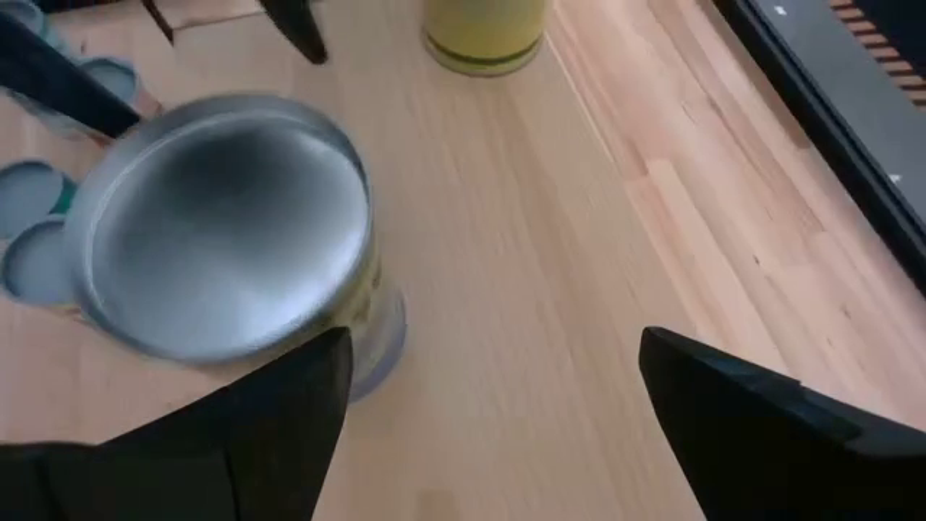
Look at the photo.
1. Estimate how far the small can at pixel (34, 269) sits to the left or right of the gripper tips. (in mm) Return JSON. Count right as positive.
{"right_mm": -289}
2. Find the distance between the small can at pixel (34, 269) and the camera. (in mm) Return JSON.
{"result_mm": 303}
